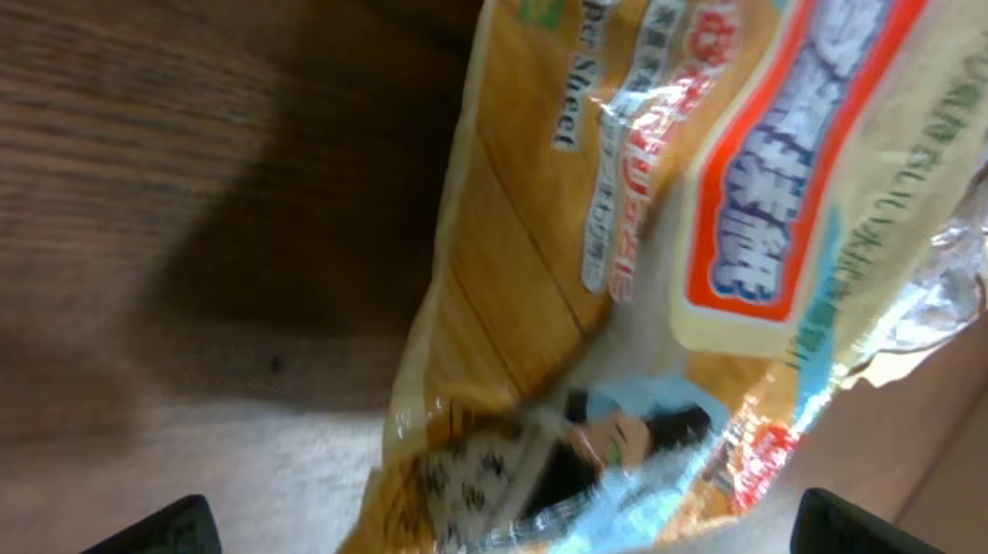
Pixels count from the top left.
Input: The packet seen at (x=717, y=148) is on the left or the right of the end effector?
Output: I'd say right.
Input: What's the distance to the packet seen at (x=717, y=148) from the camera position?
Output: About 95 mm from the camera.
Input: Vertical misalignment, gripper frame, to the packet seen at (x=717, y=148): how much and which way?
Output: I'd say 55 mm up.
